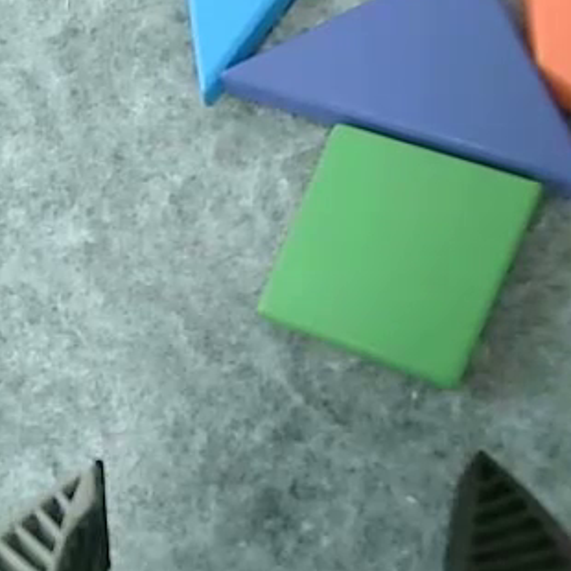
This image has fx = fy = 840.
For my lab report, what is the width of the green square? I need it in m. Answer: 0.03 meters
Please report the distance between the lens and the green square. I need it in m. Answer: 0.12 meters
